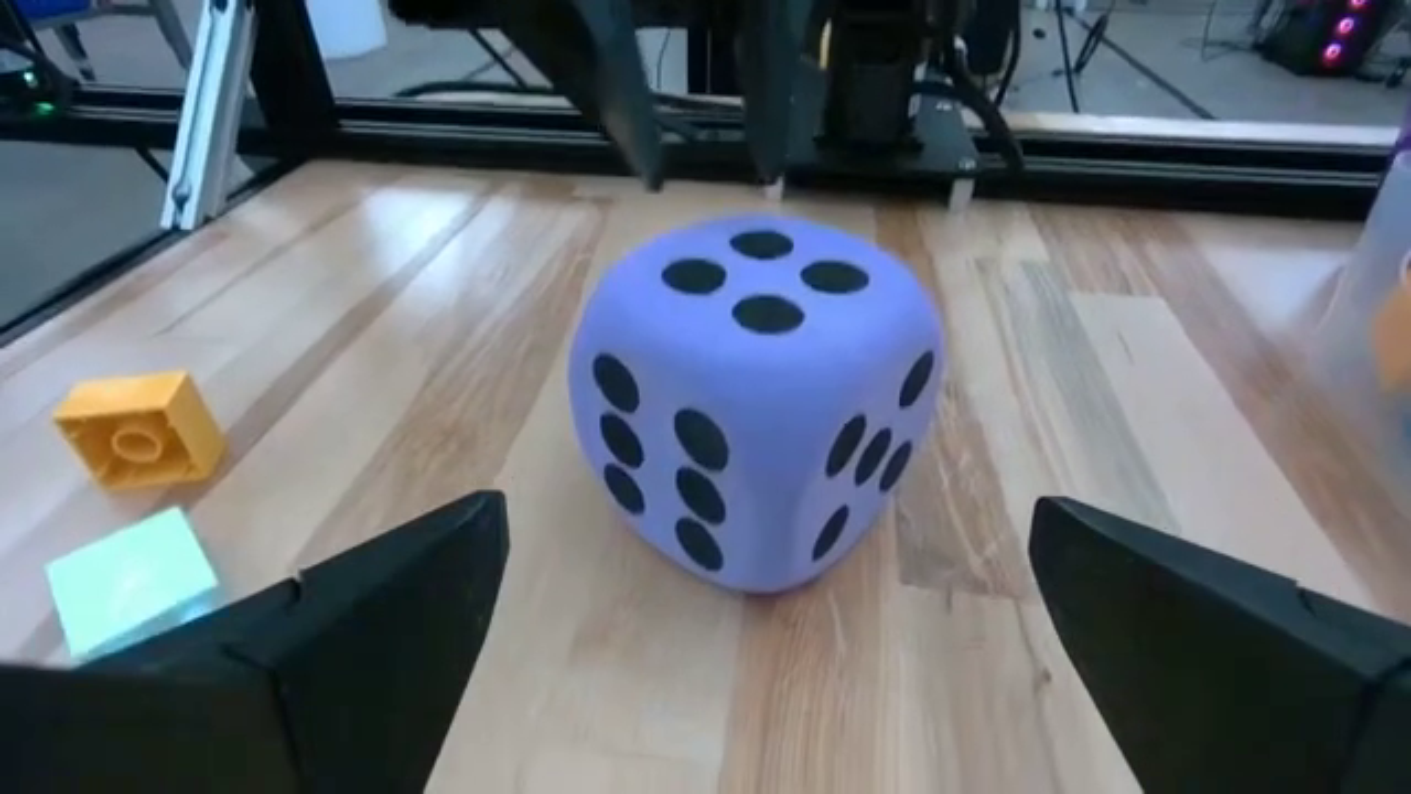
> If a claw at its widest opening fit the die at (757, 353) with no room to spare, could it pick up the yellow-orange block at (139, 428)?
yes
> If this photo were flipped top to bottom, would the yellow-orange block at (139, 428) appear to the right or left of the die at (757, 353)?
left
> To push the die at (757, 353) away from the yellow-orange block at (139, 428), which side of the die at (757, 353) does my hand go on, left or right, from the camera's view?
left
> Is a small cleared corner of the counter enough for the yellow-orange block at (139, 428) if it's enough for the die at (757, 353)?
yes
